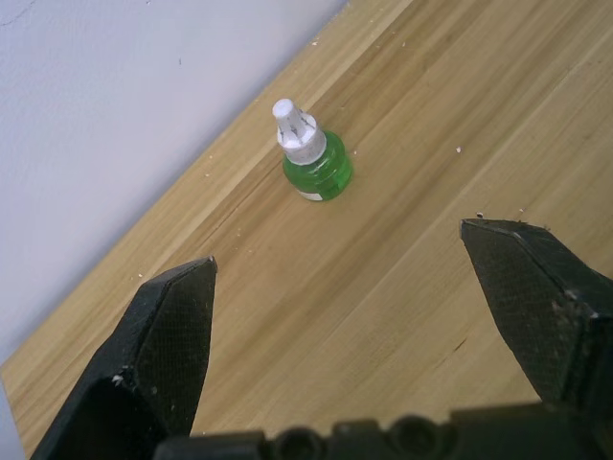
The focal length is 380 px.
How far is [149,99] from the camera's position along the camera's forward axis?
0.286m

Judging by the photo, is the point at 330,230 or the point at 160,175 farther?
the point at 160,175

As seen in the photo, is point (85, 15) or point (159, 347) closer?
point (159, 347)

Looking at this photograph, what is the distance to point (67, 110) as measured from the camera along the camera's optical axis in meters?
0.255

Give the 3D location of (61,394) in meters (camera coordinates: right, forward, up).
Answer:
(-0.201, 0.299, -0.132)

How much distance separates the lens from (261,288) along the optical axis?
0.262 meters

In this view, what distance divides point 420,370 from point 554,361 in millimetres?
151

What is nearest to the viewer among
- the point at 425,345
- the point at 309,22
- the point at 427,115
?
the point at 425,345

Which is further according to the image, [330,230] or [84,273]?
[84,273]

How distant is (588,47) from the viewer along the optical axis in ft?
0.784

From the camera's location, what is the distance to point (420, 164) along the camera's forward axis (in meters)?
0.251

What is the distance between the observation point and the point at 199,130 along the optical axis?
331mm

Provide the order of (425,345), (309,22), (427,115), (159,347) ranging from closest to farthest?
(159,347)
(425,345)
(427,115)
(309,22)

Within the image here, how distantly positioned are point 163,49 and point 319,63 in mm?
127

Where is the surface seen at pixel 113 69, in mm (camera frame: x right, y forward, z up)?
(-137, 257, 112)

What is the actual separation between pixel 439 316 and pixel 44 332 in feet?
1.099

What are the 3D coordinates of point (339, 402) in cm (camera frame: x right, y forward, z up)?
(1.7, 21.6, -9.9)

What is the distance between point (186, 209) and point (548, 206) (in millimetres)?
264

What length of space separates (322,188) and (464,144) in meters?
0.097

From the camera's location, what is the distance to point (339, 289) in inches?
9.45

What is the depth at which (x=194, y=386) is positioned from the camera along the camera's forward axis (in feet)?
0.259

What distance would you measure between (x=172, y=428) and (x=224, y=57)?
11.74 inches

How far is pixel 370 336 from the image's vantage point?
0.223 meters
